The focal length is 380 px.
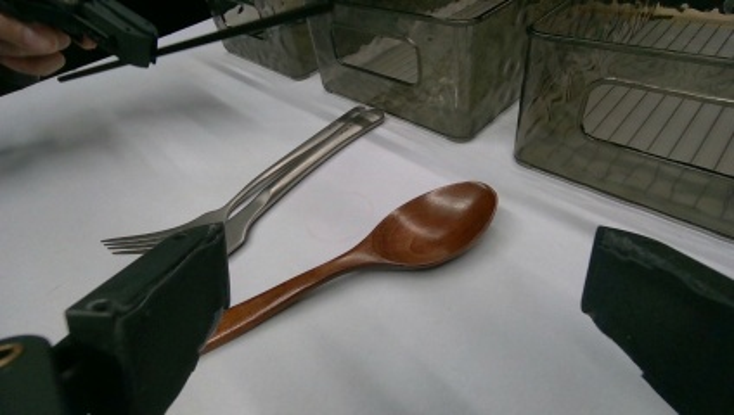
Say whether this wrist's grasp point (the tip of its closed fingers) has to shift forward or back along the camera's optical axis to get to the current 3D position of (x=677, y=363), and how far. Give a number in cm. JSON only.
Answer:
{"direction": "back", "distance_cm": 4.7}

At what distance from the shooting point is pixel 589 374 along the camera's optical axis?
13.4 centimetres

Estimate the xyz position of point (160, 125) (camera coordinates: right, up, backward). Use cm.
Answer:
(-18.1, 7.2, -32.8)

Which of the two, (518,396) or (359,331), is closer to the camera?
(518,396)

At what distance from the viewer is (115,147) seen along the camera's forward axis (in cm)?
31.3

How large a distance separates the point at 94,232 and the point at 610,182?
30.1 centimetres

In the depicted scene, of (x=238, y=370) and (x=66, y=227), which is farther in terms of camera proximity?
(x=66, y=227)

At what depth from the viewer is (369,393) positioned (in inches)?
5.57

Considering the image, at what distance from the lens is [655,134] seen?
0.222 metres

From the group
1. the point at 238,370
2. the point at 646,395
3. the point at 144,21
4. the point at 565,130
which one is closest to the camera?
the point at 646,395

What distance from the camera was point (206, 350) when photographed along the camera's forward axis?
0.163m

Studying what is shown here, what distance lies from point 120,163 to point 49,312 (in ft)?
0.441

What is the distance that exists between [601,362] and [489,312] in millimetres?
42

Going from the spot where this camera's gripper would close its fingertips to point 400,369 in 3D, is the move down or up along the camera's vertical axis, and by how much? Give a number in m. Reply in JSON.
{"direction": "down", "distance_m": 0.056}

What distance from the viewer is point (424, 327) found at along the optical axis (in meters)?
0.157

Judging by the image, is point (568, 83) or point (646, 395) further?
point (568, 83)

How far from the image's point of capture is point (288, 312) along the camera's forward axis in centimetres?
17.3

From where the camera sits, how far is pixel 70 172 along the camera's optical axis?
0.297 m

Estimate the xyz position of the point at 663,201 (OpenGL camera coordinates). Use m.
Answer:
(0.140, 0.003, -0.176)

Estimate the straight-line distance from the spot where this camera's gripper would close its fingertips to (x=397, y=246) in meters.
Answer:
0.063

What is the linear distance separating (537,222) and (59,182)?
0.339 meters

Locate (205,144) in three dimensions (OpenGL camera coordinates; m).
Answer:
(-0.126, 0.049, -0.293)

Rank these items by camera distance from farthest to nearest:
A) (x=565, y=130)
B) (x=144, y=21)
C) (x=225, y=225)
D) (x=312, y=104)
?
(x=312, y=104) → (x=144, y=21) → (x=225, y=225) → (x=565, y=130)

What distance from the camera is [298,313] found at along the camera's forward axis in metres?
0.171

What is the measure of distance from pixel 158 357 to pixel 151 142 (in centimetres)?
29.7

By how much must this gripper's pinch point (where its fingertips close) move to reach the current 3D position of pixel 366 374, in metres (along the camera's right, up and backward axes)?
(-0.009, -0.059, -0.034)

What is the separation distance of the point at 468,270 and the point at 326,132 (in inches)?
5.93
